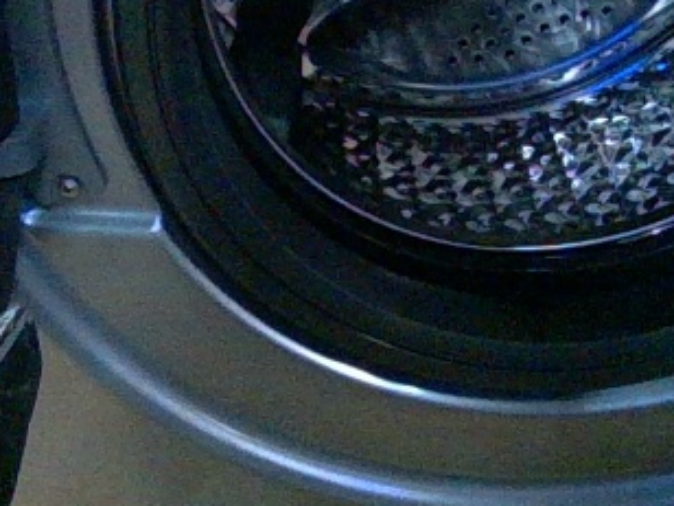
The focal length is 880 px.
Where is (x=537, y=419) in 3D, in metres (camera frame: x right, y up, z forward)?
(0.097, -0.080, 0.435)

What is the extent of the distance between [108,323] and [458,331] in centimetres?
16.7

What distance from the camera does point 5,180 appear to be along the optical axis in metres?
0.318

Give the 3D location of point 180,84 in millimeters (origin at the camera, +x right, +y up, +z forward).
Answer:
(-61, 66, 336)

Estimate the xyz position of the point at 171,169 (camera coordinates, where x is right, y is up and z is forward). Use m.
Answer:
(-0.067, 0.034, 0.352)

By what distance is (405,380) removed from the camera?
430 millimetres

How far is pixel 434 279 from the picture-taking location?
18.06 inches

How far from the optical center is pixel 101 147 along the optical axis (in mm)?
341

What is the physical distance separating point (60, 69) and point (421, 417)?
238 mm

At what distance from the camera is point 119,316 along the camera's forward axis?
0.394m

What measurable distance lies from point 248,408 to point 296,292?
0.230 feet

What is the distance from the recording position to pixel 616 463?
1.503ft

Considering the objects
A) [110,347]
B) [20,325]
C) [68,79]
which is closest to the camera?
[20,325]

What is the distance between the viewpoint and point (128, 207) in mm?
360

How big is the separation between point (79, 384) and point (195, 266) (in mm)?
89

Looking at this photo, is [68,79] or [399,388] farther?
[399,388]

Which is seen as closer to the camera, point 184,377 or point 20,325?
point 20,325

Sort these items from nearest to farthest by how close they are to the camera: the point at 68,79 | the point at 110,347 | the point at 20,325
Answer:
the point at 20,325
the point at 68,79
the point at 110,347

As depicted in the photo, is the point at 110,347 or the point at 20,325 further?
the point at 110,347

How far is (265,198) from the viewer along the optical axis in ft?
1.288

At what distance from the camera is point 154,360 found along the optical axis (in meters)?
0.412

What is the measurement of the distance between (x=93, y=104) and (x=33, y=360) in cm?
24.6

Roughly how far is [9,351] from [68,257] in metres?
0.295
